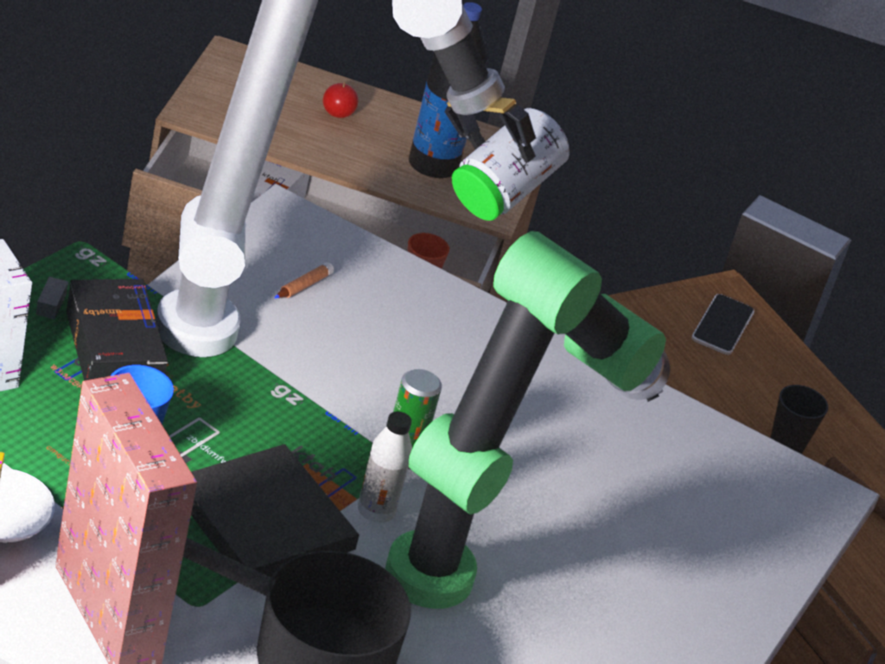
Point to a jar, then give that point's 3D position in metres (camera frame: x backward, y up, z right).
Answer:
(506, 169), at (-3.091, 0.207, 0.082)

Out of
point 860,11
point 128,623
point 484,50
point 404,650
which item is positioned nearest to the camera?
point 128,623

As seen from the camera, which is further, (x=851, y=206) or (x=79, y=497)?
(x=851, y=206)

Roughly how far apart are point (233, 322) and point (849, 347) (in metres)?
2.145

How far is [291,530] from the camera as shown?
2.995 metres

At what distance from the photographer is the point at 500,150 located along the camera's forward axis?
310.1cm

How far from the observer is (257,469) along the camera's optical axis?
3.069 meters

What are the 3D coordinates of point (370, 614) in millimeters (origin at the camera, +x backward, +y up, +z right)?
(-2922, -340, -87)

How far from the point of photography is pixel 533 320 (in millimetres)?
2789

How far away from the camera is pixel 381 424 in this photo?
3229 mm

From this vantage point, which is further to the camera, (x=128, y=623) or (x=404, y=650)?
(x=404, y=650)

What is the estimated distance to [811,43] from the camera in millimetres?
6056

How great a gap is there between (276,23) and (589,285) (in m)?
0.522

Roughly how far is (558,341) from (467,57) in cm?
55.5

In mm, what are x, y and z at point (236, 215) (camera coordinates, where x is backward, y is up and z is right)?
(-3142, 150, -267)

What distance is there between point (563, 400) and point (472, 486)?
525 millimetres

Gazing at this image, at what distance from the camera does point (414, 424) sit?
311.5 centimetres

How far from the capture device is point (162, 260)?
13.450 ft

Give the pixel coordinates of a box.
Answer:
(268,510)
